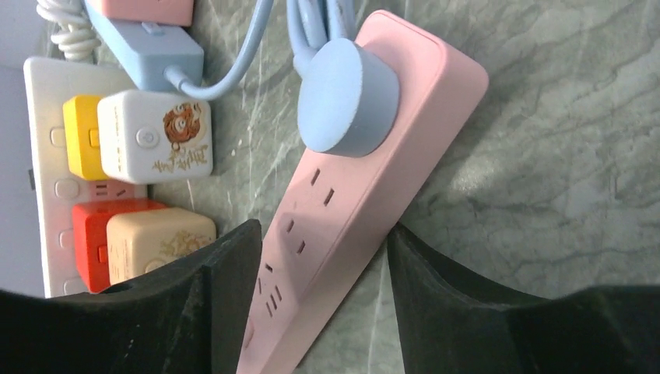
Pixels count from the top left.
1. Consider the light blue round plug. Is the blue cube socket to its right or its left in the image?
Left
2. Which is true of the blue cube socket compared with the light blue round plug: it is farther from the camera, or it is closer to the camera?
Farther
